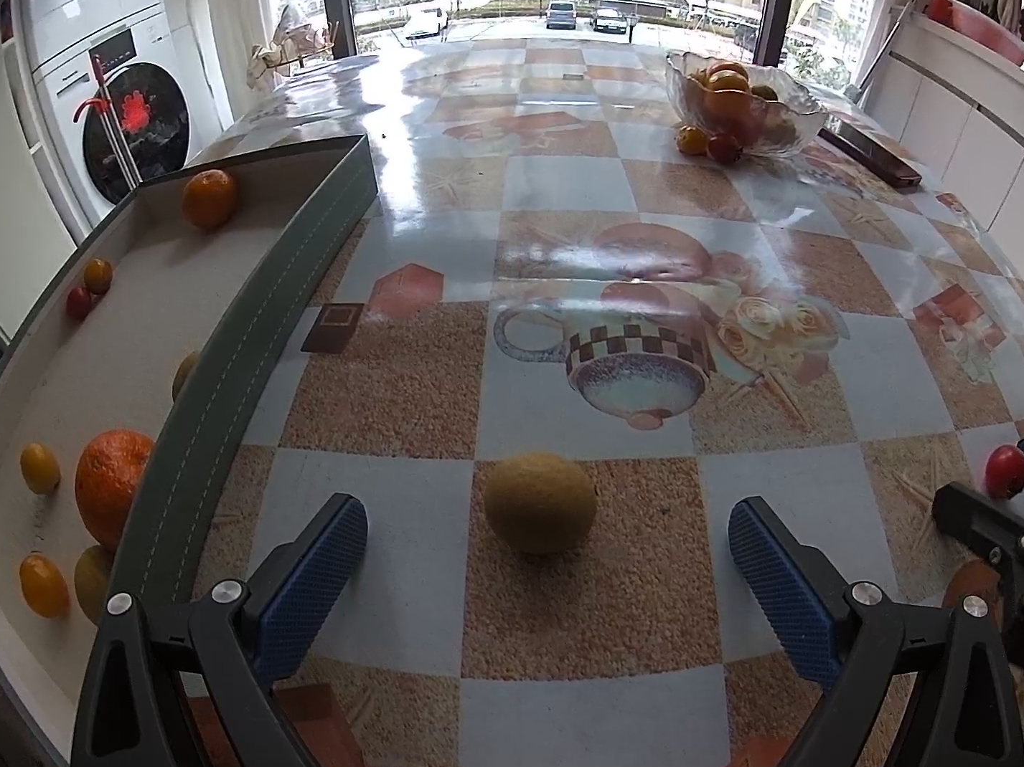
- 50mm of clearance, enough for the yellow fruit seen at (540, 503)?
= yes
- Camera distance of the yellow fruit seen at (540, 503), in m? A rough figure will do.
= 0.10
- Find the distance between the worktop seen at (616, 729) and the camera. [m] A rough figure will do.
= 0.08
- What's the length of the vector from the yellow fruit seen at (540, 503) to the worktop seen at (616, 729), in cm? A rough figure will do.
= 6
